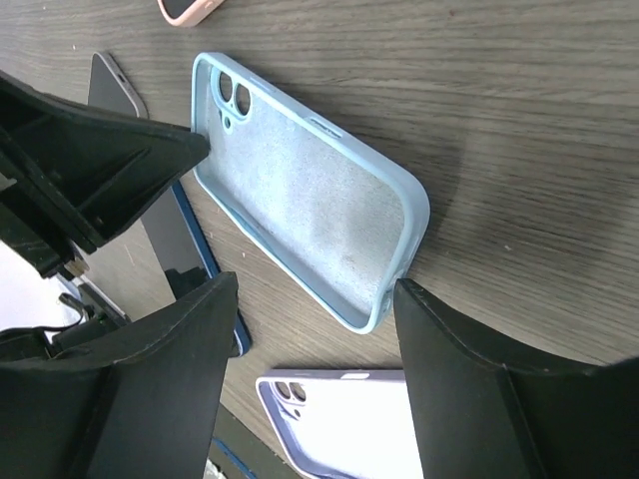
Which side, right or left, should the arm veer to deliberately nudge the phone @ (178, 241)? left
Pushing it away from the image centre, which direction does the phone go: left or right? left
